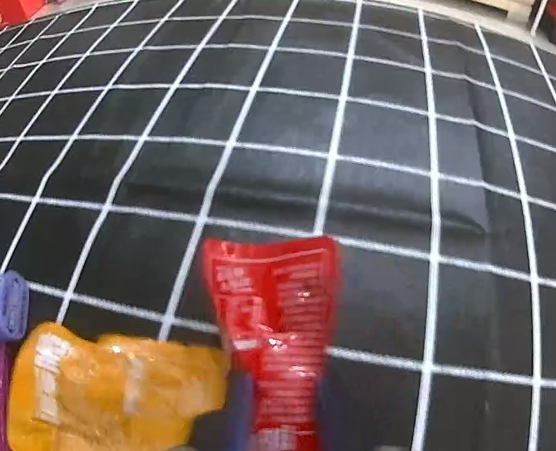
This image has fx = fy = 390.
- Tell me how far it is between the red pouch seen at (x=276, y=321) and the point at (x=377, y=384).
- about 4.4 cm
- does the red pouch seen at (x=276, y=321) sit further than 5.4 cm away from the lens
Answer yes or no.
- yes
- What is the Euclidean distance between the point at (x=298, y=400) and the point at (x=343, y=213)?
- about 8.4 cm
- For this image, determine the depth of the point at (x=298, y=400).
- about 11.2 cm
